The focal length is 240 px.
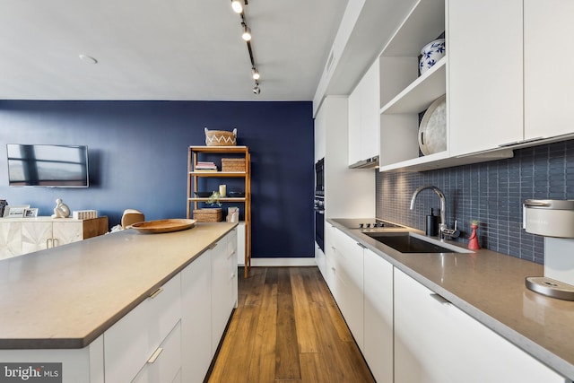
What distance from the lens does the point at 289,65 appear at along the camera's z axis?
2.84 m

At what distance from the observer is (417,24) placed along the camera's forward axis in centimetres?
151

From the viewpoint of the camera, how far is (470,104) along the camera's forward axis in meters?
1.01

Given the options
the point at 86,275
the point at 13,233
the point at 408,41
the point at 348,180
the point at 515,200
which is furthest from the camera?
the point at 13,233

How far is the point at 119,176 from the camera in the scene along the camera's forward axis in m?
3.98

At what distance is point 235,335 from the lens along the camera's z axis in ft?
6.58

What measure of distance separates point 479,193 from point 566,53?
2.80 ft

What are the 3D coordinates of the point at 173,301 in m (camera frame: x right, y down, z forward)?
(-0.47, 0.46, 1.01)

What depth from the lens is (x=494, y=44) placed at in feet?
2.91

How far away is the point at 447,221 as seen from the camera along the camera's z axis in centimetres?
162

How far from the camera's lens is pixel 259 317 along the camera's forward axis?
229 centimetres

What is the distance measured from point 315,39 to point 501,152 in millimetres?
1992

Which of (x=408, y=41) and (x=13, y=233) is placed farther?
(x=13, y=233)

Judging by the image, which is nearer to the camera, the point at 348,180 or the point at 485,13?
the point at 485,13

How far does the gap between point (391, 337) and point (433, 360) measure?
13.1 inches

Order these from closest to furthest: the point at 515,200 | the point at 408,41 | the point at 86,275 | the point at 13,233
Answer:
the point at 86,275 < the point at 515,200 < the point at 408,41 < the point at 13,233

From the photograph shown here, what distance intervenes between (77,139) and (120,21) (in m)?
2.73

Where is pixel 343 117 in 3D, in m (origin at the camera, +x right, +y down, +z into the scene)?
(0.69, -0.90, 2.95)

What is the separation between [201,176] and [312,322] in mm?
2694

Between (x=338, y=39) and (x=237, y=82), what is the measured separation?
1626 millimetres

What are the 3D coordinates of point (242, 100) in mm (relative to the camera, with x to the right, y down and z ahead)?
(-715, -1473, 3912)

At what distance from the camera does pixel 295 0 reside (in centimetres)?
192

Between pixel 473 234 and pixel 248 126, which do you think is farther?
pixel 248 126
